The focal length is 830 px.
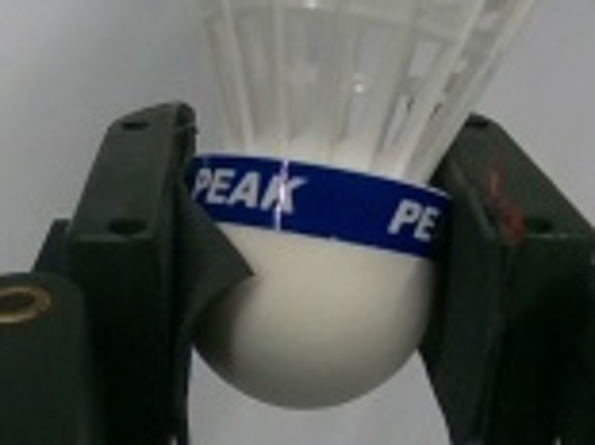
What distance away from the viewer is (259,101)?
8.9 centimetres

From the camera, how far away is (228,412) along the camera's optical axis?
168 mm

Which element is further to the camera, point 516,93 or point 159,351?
point 516,93

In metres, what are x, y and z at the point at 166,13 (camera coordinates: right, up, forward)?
(-0.031, 0.049, 0.195)

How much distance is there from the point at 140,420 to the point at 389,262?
0.03 m

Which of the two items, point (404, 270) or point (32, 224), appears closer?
point (404, 270)

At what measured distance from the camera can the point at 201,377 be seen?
0.17 m

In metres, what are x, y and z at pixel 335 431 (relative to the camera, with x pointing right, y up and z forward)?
(0.007, -0.042, 0.167)

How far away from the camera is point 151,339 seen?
81mm

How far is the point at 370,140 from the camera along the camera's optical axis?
88 millimetres

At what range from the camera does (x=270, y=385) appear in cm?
9.3

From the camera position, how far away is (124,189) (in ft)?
0.29

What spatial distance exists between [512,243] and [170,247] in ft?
0.11

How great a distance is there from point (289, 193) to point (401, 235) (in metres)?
0.01

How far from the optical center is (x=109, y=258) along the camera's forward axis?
7.8cm
